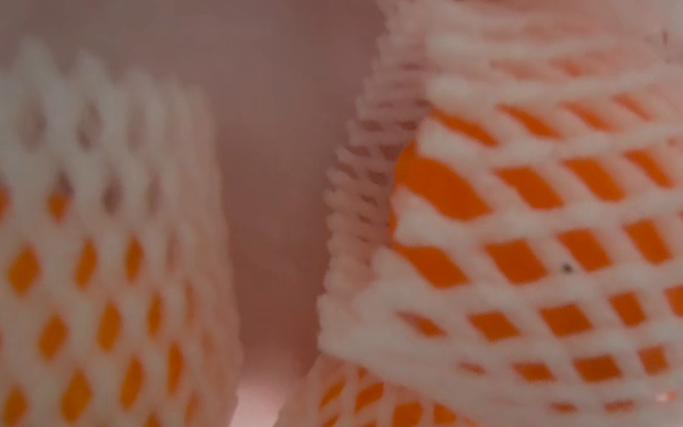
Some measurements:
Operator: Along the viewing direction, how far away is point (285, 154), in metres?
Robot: ~0.110 m
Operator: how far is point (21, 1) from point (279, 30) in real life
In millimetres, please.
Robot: ~50 mm
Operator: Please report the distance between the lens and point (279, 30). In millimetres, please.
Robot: ~109 mm
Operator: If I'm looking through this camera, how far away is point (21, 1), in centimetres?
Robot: ~10.0 cm
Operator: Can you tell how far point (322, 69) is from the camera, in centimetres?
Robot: ~11.1 cm
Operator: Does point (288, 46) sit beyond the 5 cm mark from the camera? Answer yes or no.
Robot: Yes
